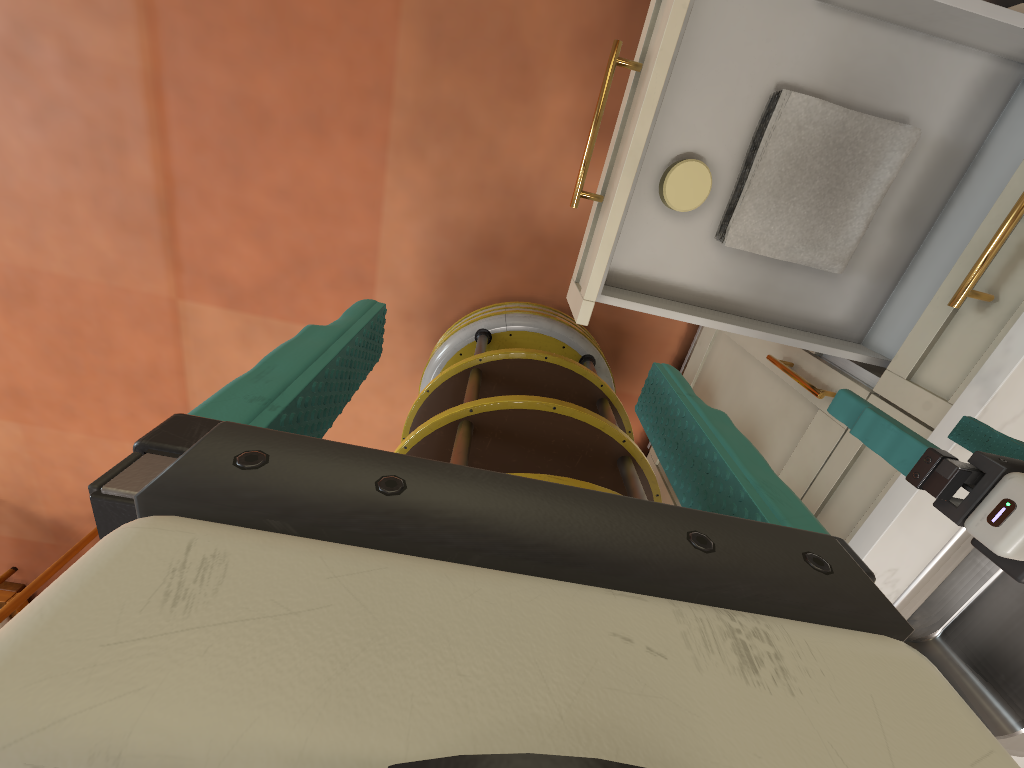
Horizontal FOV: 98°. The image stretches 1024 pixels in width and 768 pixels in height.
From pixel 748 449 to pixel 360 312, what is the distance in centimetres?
13.4

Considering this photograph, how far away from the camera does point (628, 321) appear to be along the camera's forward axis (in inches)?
55.17

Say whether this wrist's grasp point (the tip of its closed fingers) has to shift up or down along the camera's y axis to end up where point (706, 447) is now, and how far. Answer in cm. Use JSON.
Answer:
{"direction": "down", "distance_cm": 2.9}

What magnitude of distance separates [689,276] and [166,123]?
4.546 feet

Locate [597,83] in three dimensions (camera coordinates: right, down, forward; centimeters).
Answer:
(21.8, -76.5, 112.7)

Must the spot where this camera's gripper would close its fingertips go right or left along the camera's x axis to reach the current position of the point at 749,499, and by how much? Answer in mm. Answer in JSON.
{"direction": "right", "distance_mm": 56}

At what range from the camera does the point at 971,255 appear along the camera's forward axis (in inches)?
22.88

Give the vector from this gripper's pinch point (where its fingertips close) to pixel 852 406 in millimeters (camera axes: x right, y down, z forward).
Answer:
(280, 29, 182)

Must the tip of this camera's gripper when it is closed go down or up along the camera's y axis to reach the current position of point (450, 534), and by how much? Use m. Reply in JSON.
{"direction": "down", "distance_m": 0.031}

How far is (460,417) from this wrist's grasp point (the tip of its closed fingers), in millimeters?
610

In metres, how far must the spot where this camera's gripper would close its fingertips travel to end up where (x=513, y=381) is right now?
0.82

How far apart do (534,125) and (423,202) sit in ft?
1.19

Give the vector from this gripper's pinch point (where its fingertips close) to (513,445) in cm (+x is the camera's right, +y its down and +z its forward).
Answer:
(0.1, 12.2, 62.2)

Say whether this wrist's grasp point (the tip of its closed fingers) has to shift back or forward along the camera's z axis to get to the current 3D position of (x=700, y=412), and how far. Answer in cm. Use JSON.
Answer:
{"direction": "back", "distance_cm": 3.9}

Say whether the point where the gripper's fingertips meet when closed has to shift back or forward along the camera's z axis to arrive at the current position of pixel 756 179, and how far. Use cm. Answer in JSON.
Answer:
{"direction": "forward", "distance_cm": 44.0}

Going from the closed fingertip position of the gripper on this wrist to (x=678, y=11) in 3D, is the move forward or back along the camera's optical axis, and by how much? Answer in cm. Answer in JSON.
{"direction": "forward", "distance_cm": 30.2}

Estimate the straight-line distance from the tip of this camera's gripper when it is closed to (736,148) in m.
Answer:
0.65

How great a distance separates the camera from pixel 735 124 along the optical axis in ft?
2.06

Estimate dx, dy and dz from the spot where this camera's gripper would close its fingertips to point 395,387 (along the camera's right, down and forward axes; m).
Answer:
(-0.399, 0.022, 1.325)

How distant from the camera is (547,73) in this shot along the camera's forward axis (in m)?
1.12
